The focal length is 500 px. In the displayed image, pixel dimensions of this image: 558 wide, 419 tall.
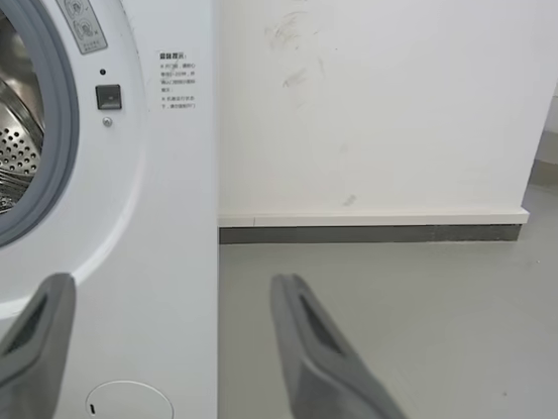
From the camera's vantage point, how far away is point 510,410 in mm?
791

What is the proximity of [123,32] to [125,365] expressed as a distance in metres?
0.370

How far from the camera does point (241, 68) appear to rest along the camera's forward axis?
1.017m

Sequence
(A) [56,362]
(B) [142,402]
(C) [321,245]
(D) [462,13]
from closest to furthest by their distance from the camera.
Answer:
1. (A) [56,362]
2. (B) [142,402]
3. (D) [462,13]
4. (C) [321,245]

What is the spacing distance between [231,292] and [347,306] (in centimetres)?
22.4

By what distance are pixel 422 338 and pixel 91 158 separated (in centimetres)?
68.8

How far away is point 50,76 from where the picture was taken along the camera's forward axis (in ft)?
1.403

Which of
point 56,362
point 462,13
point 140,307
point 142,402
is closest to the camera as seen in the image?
point 56,362

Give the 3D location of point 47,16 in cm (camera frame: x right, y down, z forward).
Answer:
(-19.6, -16.7, 41.2)

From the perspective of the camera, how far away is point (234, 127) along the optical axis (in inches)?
41.64

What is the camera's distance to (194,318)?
1.776 feet

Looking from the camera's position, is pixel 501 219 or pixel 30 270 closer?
pixel 30 270

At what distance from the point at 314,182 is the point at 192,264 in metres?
0.661

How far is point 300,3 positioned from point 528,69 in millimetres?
465

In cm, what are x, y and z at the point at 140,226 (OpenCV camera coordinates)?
(-13.6, 1.6, 48.2)

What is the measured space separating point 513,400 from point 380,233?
0.482m

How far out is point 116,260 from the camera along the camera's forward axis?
1.626ft

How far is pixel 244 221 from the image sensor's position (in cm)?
115.3

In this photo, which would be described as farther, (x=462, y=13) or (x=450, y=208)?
(x=450, y=208)

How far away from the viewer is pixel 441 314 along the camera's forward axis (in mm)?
994

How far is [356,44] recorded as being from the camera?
3.396 feet

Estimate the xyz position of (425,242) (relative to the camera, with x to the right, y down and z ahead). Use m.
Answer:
(0.324, 0.080, 1.238)

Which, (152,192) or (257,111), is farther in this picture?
(257,111)
